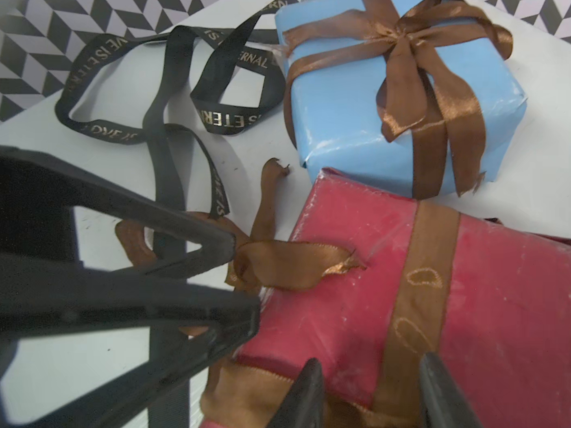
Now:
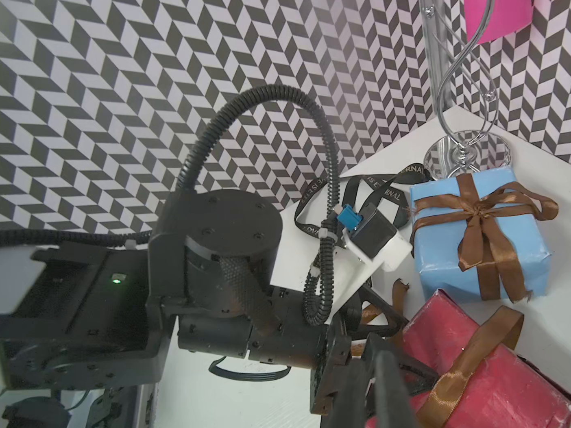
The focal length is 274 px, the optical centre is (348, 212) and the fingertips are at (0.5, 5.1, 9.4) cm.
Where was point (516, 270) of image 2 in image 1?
[476, 132]
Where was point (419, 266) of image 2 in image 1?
[304, 149]
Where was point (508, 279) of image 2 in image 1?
[462, 151]
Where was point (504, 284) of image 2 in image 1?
[454, 161]
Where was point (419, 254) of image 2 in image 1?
[302, 125]
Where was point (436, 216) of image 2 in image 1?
[329, 53]
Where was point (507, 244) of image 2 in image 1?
[461, 87]
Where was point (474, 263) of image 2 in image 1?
[410, 123]
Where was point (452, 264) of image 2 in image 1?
[367, 135]
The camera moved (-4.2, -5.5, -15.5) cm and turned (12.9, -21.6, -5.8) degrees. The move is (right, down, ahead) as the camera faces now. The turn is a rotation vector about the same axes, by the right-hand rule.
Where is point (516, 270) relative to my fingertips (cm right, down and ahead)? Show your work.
Same point in image 1: (476, 132)
Lens distortion: small
Corrected for the turn = (476, 132) rotated by (-12.9, 21.6, 5.8) degrees = (635, 205)
Disparity in x = 635 - 516 = 119 px
Pixels from centre = 635 - 348 = 287 px
Depth = (focal length * move right - pixels from centre * move ahead) / disparity = (274 * (-4.2) - 287 * (-15.5)) / 119 = (-1150.8 - (-4448.5)) / 119 = 3297.7 / 119 = 27.7 cm
Right of the camera ~ 16.9 cm
Down from the camera ~ 5.4 cm
From the fingertips = (right, down, depth) - fingertips = (16.9, 5.4, 27.7) - (0.5, 5.1, 9.4) = (16.4, 0.3, 18.3) cm
If I closed now, would that point be between the fingertips? no
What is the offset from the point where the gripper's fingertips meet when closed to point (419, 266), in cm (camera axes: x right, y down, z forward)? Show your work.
Same point in image 1: (304, 149)
Lens distortion: small, but non-square pixels can throw off triangulation
Depth by eye ~ 30.1 cm
Right of the camera ~ 7.8 cm
Down from the camera ~ 5.6 cm
From the fingertips = (right, down, depth) - fingertips = (7.8, 5.6, 30.1) - (0.5, 5.1, 9.4) = (7.3, 0.5, 20.7) cm
If I closed now, would that point be between the fingertips? no
